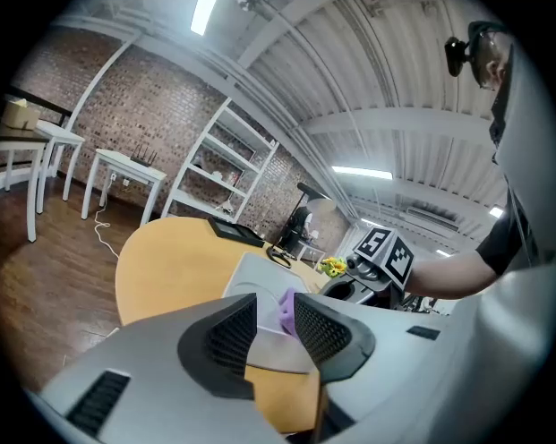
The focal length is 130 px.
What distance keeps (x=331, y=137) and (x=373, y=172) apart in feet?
4.01

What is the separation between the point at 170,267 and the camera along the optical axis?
26.0 cm

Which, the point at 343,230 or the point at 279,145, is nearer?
the point at 279,145

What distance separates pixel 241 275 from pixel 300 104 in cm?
295.7

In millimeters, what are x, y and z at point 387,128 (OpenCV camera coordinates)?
(1452, -1250, 1292)

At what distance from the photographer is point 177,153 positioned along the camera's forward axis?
5.536 ft

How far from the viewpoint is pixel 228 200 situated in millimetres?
2415

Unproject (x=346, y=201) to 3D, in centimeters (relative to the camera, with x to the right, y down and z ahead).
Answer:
(228.9, -68.1, 425.6)

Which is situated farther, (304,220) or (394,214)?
(394,214)

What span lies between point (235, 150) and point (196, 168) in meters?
1.04

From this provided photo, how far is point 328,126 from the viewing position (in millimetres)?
1938

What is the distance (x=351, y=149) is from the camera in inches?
97.83

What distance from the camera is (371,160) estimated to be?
2.43 meters

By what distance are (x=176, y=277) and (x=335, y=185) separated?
157.92 inches

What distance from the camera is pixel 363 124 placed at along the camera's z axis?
58.36 inches

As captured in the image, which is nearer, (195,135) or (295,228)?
(195,135)

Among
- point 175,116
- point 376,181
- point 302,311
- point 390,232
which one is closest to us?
point 302,311

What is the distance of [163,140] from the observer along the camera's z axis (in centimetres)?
148.8

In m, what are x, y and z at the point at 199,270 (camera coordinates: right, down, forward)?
(-0.206, 0.128, 0.313)

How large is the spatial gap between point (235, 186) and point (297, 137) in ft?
5.18

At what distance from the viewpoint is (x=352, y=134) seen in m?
2.10

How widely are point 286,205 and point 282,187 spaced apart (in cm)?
46.2

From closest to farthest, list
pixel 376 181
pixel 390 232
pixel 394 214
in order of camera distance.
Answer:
pixel 390 232 → pixel 376 181 → pixel 394 214
